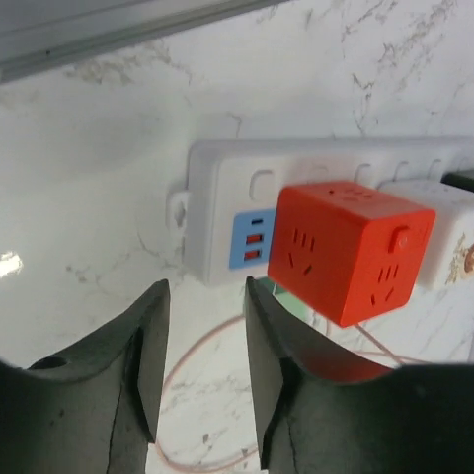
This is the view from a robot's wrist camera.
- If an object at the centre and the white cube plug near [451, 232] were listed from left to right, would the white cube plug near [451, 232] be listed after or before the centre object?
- After.
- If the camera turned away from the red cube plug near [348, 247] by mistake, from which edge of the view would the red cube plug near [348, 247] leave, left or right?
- Right.
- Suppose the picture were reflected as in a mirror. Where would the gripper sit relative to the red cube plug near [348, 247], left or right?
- Right.
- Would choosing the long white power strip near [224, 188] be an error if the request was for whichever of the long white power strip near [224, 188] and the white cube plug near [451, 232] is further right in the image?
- Yes.
